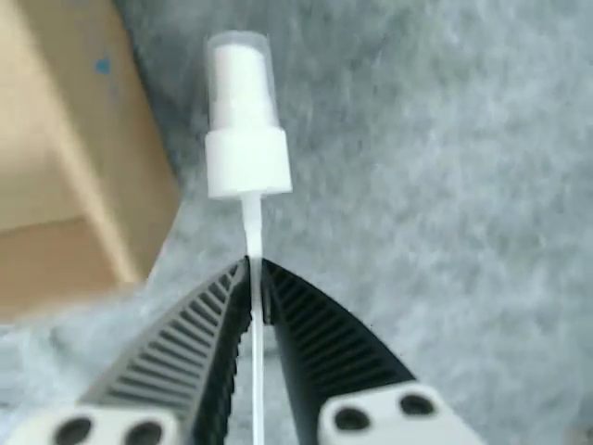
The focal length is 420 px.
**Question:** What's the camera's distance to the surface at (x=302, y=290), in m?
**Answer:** The depth is 0.115 meters.

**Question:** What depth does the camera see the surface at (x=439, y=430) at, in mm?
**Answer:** Estimated at 70 millimeters.

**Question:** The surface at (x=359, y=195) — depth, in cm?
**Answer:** Around 15.8 centimeters.

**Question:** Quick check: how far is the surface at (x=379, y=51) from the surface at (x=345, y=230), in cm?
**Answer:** Best guess: 6.5 centimeters.

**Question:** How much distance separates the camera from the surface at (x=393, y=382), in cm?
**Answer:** 8.5 centimeters.

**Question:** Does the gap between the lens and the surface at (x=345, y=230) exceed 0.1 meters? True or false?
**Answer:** true

